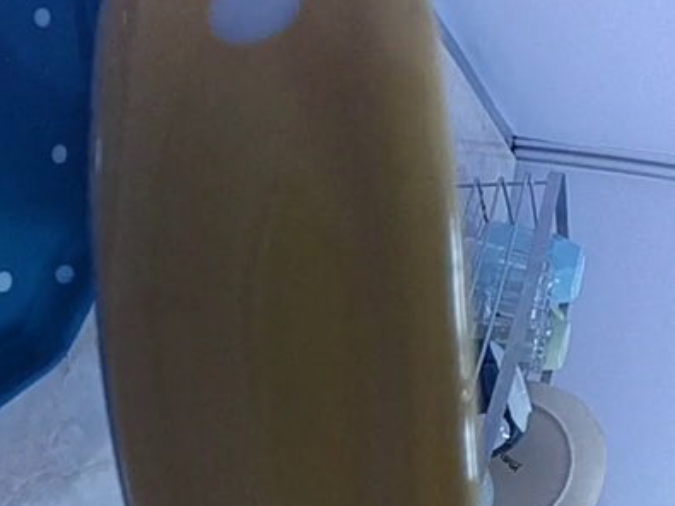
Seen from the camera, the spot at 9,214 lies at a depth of 179mm.
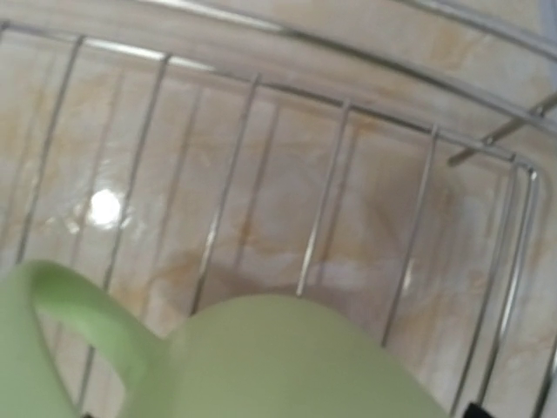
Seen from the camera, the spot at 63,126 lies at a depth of 156mm.
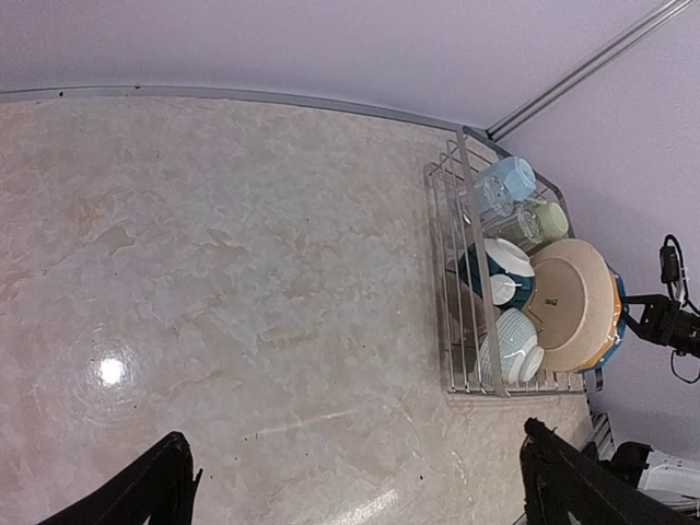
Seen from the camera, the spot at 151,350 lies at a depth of 318mm.
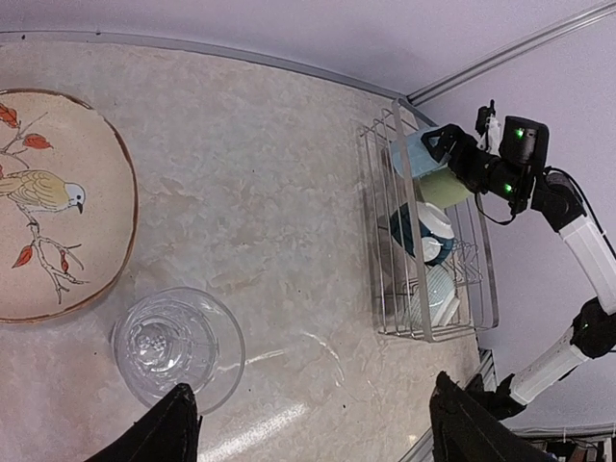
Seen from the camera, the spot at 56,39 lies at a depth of 284mm.
